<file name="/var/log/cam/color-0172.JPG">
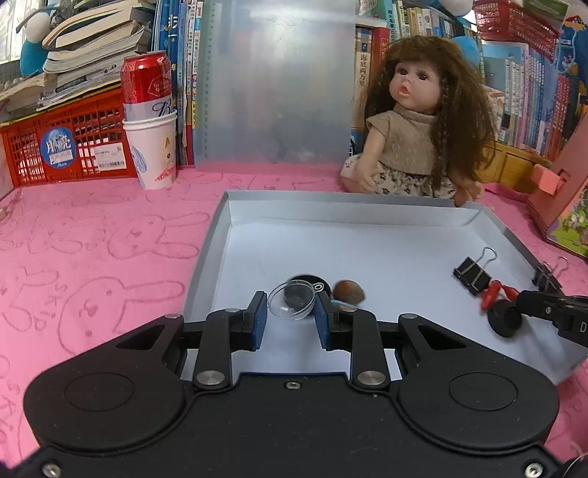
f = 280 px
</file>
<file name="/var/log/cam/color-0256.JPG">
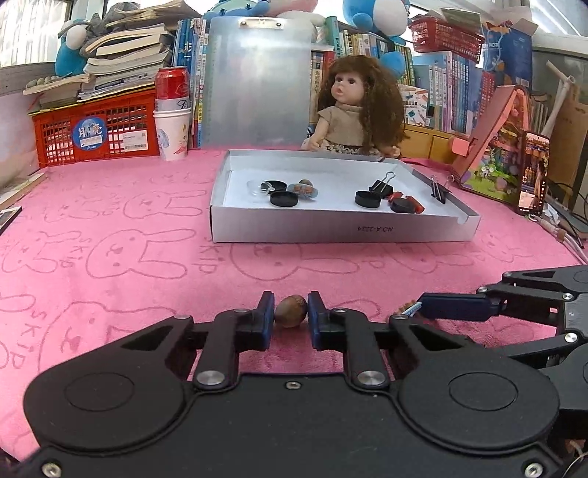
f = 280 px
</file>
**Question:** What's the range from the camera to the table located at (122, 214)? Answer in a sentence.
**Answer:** Looking through the camera, the table located at (122, 214) is about 27.7 cm away.

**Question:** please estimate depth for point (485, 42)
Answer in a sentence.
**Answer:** The camera sees point (485, 42) at a depth of 54.6 cm.

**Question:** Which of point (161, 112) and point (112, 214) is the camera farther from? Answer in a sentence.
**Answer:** Of point (161, 112) and point (112, 214), the camera is farther from point (161, 112).

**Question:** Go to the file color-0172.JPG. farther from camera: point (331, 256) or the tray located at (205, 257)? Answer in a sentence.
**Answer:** Of point (331, 256) and the tray located at (205, 257), the camera is farther from point (331, 256).

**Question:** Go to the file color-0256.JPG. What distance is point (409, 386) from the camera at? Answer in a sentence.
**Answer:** Looking through the camera, point (409, 386) is about 5.3 cm away.

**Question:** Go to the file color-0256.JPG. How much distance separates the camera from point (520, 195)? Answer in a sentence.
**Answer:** The distance between the camera and point (520, 195) comes out to 39.5 cm.

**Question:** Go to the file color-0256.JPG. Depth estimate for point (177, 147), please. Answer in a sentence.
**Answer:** Point (177, 147) sits 48.4 cm from the camera.

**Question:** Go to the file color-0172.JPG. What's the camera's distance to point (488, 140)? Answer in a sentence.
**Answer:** The camera sees point (488, 140) at a depth of 27.4 cm.

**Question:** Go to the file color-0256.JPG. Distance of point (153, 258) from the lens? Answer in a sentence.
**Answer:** Along the camera's viewing axis, point (153, 258) is 21.5 cm out.

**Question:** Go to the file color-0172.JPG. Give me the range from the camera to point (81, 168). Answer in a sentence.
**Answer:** Point (81, 168) sits 36.3 cm from the camera.

